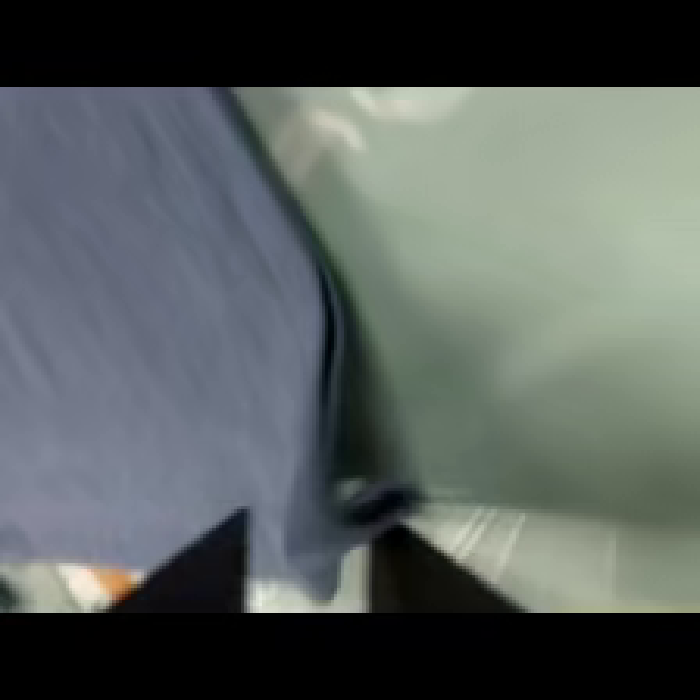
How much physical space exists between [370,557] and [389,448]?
3.4 cm

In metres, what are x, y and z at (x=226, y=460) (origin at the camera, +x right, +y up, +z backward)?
(-0.024, -0.022, -0.220)

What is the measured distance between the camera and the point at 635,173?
0.349ft

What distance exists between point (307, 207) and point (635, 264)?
0.064m

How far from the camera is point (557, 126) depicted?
11.0cm

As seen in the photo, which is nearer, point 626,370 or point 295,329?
point 626,370

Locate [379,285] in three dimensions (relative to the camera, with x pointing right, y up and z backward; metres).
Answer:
(0.015, 0.021, -0.146)

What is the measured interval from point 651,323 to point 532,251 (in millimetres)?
22

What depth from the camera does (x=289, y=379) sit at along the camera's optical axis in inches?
7.19

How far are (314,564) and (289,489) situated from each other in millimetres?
30

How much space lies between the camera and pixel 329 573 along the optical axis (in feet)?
0.721

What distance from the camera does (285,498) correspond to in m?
0.210

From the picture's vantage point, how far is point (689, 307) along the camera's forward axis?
0.111m

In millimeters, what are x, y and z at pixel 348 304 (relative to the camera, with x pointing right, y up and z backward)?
(10, 18, -153)

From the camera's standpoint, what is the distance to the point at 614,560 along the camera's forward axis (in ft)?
0.496

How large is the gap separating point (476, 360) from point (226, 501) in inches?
4.57

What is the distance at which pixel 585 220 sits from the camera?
11.4 cm

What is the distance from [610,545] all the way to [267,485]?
99 mm

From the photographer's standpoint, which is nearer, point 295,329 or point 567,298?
point 567,298

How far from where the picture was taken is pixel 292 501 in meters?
0.209
